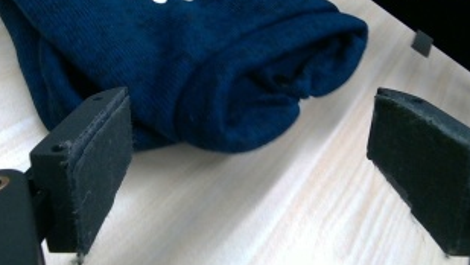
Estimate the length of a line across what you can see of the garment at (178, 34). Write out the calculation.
True span ≈ 21.6 cm
Edge pixels: (11, 34), (367, 34)
Span in the image = 367 - 11 = 356 px
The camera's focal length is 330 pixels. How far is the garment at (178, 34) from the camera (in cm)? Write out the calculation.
Distance = focal length × true span / span in the image = 330 × 21.6 / 356 = 20.0 cm
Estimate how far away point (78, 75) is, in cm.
14.8
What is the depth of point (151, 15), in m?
0.183
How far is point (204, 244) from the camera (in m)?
0.153
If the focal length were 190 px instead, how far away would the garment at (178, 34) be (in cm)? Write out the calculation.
Distance = focal length × true span / span in the image = 190 × 21.6 / 356 = 11.5 cm
